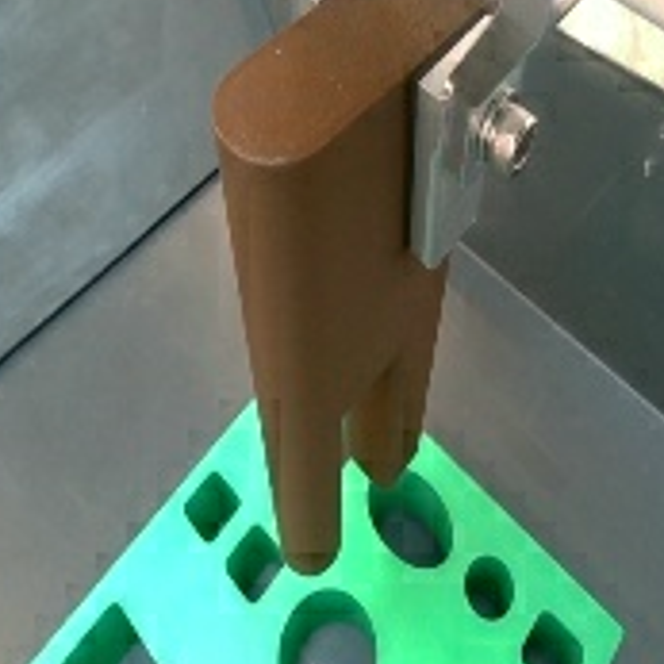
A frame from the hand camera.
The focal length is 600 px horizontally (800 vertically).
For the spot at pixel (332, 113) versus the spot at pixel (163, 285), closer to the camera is the spot at pixel (332, 113).
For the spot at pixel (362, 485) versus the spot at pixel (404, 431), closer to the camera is the spot at pixel (404, 431).
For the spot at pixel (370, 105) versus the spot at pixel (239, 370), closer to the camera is the spot at pixel (370, 105).
